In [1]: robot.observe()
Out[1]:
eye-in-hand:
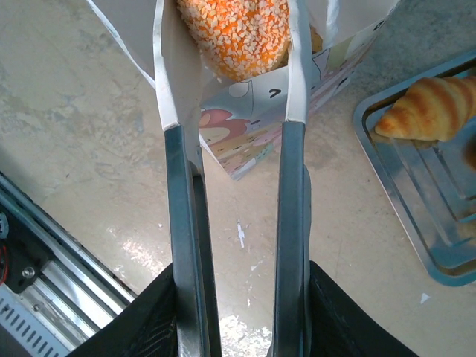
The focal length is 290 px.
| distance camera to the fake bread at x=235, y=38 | 118 mm. |
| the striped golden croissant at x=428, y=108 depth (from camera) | 342 mm. |
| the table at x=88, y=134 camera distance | 421 mm. |
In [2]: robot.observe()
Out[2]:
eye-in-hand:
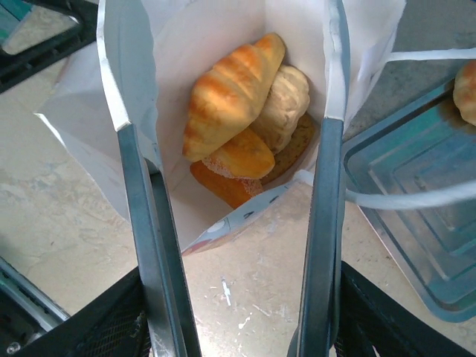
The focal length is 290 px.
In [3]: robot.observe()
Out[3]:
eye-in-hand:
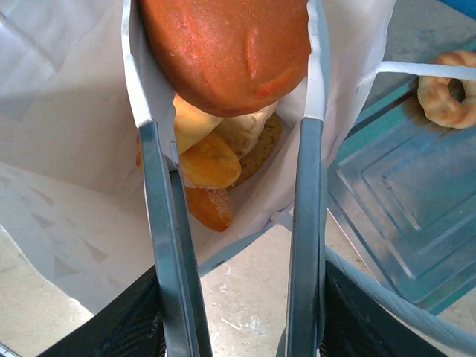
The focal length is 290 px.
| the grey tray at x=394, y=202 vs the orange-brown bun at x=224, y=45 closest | The orange-brown bun. |
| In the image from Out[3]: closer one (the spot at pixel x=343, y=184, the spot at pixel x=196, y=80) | The spot at pixel x=196, y=80. |
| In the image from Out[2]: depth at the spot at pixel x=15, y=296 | 411 mm. |
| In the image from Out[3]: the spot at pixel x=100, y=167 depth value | 253 mm. |
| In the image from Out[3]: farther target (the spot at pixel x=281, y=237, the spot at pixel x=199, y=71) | The spot at pixel x=281, y=237. |
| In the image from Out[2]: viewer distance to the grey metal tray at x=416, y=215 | 382 mm. |
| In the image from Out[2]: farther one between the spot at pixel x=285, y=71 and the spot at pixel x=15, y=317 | The spot at pixel x=15, y=317. |
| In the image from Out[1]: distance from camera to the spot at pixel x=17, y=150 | 428 mm. |
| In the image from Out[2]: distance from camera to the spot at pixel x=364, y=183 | 395 mm. |
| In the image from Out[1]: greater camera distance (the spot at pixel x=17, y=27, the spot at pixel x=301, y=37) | The spot at pixel x=17, y=27. |
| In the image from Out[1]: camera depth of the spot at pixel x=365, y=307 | 366 mm. |
